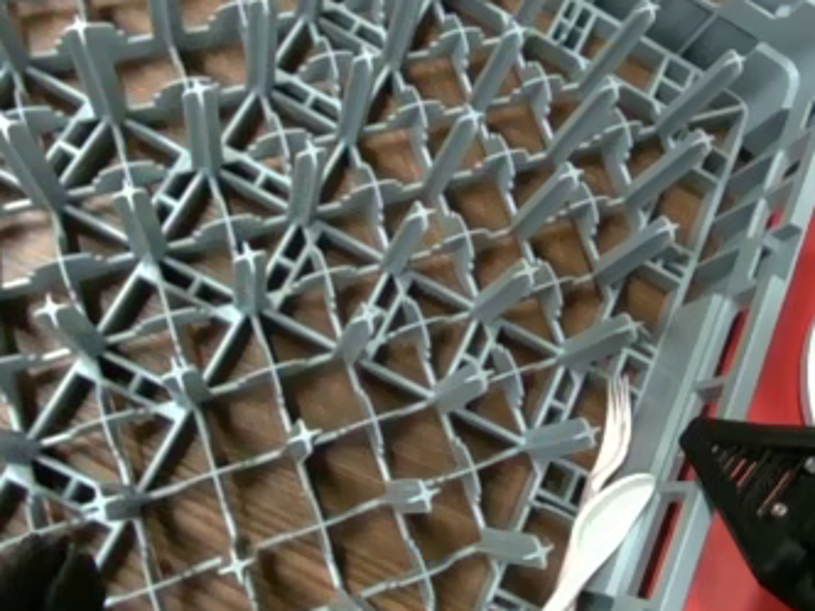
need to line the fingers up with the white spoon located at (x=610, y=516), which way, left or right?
Relative to the gripper, the white spoon located at (x=610, y=516) is on the right.
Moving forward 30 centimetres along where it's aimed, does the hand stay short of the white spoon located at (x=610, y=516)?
no
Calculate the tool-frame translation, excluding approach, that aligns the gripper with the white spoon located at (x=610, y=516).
To line the gripper up with the white spoon located at (x=610, y=516) in its own frame, it should move 5.8 centimetres to the right and 17.7 centimetres down.
